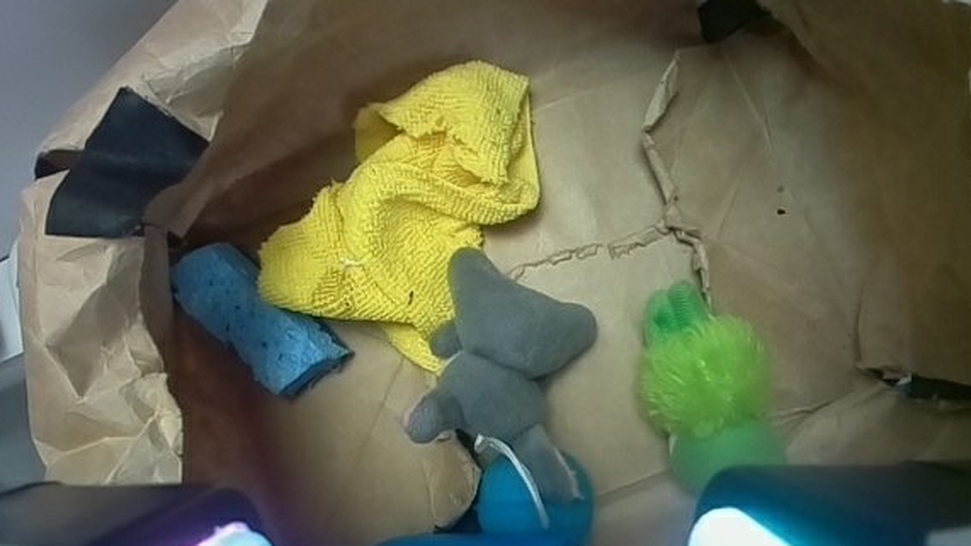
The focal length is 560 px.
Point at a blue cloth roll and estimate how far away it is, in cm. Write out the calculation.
Location: (261, 324)
Edges: (186, 253), (319, 378)
Apparent span = √((319 − 186)² + (378 − 253)²) = 183 px
Physical span ≈ 6.8 cm
Distance = focal length × physical span ÷ apparent span = 560 × 6.8 ÷ 183 = 20.8 cm
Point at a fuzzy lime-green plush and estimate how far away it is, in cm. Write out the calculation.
Location: (703, 381)
Edges: (639, 405), (767, 358)
Apparent span = √((767 − 639)² + (405 − 358)²) = 136 px
Physical span ≈ 4.4 cm
Distance = focal length × physical span ÷ apparent span = 560 × 4.4 ÷ 136 = 18.1 cm
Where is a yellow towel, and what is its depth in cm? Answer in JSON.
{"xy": [417, 204], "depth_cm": 20.5}
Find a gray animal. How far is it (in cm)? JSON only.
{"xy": [500, 359], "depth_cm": 18.2}
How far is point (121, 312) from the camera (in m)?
0.130
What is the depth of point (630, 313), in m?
0.214
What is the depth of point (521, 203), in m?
0.203
